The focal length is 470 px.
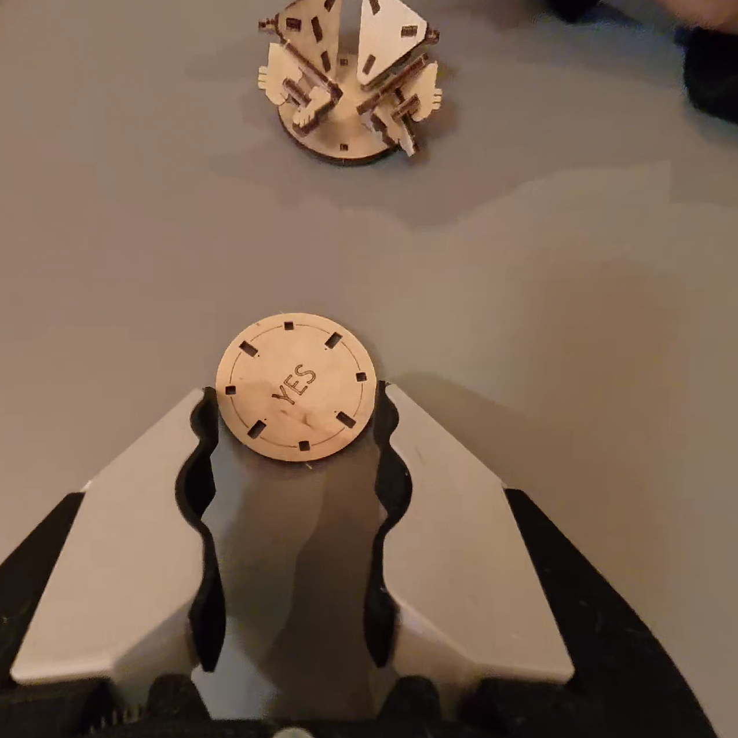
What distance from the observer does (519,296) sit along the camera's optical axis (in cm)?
19.1

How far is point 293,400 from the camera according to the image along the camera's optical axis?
0.151 m

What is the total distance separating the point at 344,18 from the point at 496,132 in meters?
0.086

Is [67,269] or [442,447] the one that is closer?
[442,447]

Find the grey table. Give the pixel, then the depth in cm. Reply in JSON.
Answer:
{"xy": [46, 275], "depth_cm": 15.9}

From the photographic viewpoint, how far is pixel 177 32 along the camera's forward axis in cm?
21.4

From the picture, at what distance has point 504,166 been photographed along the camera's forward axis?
0.215 metres

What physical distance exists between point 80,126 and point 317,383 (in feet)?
0.471

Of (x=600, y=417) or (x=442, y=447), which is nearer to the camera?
(x=442, y=447)

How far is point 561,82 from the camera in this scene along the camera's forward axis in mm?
238

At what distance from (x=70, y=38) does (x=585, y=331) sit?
24.0cm

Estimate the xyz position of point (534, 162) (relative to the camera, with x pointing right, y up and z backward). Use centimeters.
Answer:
(6.4, 8.0, -21.8)

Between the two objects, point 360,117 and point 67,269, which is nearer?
point 67,269

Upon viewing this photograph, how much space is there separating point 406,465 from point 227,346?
0.089m

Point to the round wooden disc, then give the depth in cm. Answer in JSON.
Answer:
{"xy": [296, 387], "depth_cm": 15.3}

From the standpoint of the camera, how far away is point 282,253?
0.181 metres

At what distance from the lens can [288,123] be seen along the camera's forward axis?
0.196m

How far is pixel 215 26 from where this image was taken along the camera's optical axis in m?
0.219

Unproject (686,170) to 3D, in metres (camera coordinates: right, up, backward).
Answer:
(0.127, 0.077, -0.230)
